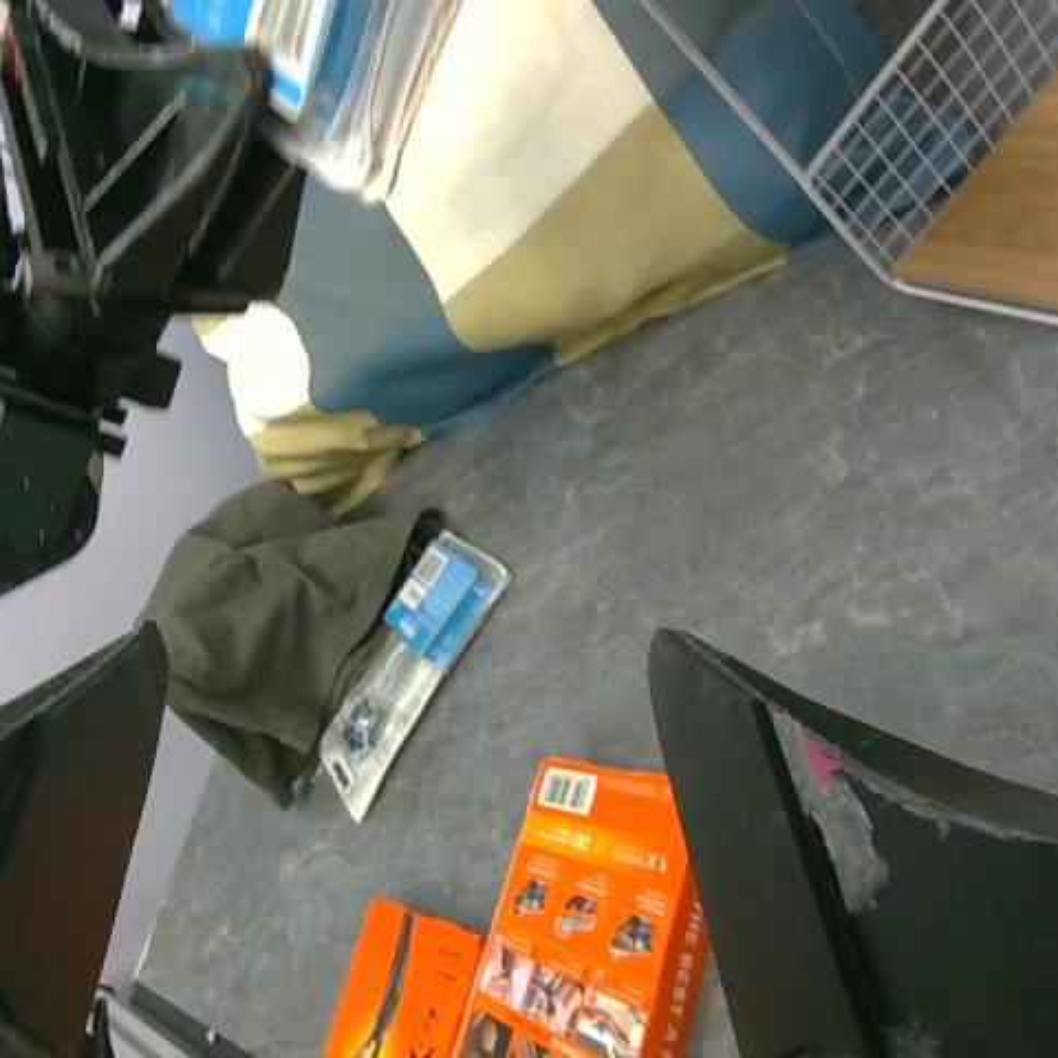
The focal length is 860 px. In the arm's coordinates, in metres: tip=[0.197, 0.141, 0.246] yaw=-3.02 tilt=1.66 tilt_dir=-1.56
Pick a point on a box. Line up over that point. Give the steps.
Box: pixel (594, 953)
Going straight down, the gripper lands at: (1047, 980)
Gap right in the picture ≈ -0.144 m
Gap up in the picture ≈ 0.048 m
Picture right, in the arm's axes = (cos(yaw), sin(yaw)) = (cos(-3.02), sin(-3.02)) = (-0.993, -0.121)
Picture up, in the arm's axes = (-sin(yaw), cos(yaw)) = (0.121, -0.993)
Move = gap right · picture right + gap up · picture up = -0.144 · (-0.993, -0.121) + 0.048 · (0.121, -0.993) = (0.149, -0.030) m
Target = tip + move = (0.197, 0.141) + (0.149, -0.030) = (0.346, 0.111) m
Distance to move = √(0.149² + (-0.030)²) = 0.152 m
Lined up to begin with (within 0.02 m)? 0.152 ≥ 0.02, so no
